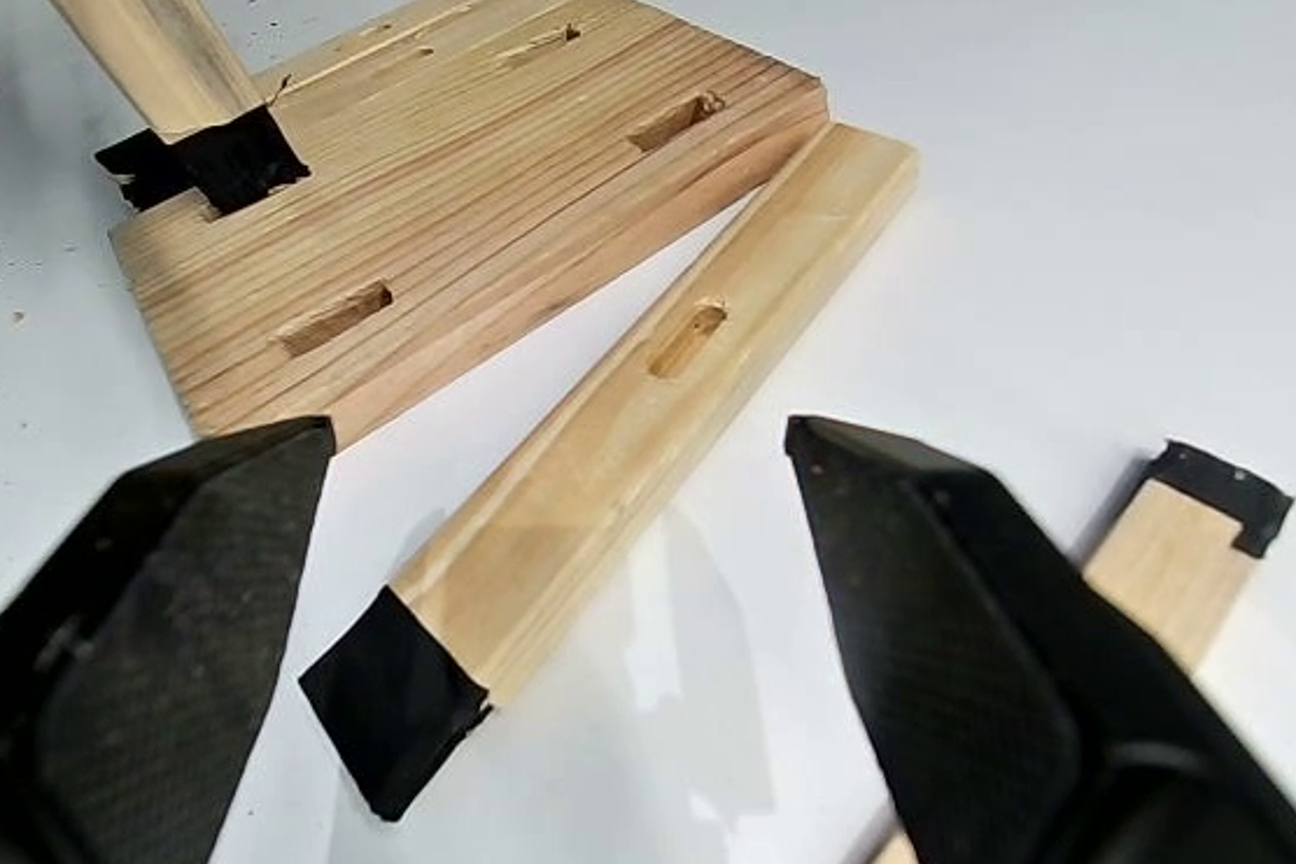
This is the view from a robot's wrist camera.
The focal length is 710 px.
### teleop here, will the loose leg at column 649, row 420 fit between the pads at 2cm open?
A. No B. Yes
A. No

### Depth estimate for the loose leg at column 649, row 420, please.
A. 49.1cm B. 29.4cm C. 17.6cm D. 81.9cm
C. 17.6cm

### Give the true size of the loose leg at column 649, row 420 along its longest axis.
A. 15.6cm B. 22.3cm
B. 22.3cm

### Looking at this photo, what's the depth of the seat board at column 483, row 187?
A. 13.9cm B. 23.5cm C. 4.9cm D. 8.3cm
B. 23.5cm

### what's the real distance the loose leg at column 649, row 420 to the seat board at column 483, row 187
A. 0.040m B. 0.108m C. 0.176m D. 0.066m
B. 0.108m

